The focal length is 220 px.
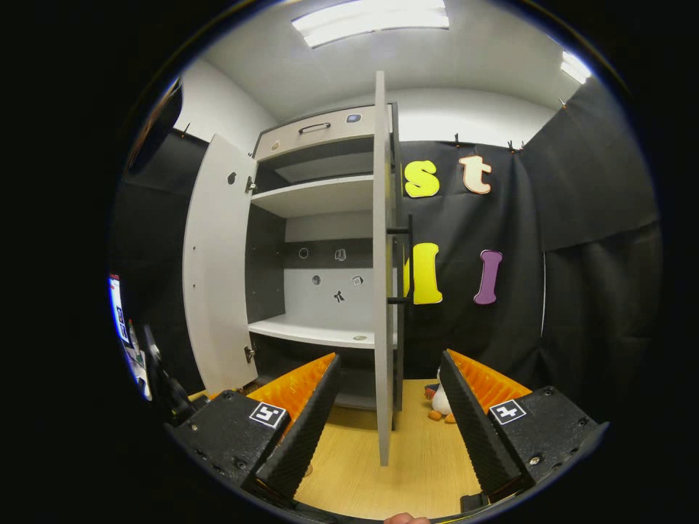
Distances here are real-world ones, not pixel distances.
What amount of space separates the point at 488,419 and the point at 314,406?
8.1cm

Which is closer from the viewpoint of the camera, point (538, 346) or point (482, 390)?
point (482, 390)

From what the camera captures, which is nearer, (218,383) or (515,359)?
(218,383)

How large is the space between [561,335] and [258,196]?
1558 millimetres

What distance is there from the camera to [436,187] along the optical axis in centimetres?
104.7

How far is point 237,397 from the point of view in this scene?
0.235ft

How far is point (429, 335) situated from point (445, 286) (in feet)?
0.98

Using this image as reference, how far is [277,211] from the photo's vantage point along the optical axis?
32.30 inches

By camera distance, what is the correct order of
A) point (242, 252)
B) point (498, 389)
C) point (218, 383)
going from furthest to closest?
point (242, 252) > point (218, 383) > point (498, 389)

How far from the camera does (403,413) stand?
0.56m

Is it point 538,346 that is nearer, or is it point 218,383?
point 218,383

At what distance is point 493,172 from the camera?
974 mm

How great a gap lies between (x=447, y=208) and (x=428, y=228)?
0.556ft

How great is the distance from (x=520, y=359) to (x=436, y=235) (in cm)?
97.7

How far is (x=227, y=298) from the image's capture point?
598 millimetres

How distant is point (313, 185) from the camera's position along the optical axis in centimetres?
58.2

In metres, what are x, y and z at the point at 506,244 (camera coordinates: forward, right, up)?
(0.946, 0.819, 0.124)

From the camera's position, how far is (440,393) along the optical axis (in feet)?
1.70

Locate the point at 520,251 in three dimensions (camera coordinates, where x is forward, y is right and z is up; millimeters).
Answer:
(918, 906, 89)

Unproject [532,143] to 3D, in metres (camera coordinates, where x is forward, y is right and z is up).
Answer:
(0.743, 1.055, 0.900)

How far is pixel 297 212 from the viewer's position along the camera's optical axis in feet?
2.77

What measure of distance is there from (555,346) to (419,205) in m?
1.19

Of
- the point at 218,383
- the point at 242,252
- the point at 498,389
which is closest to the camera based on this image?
the point at 498,389
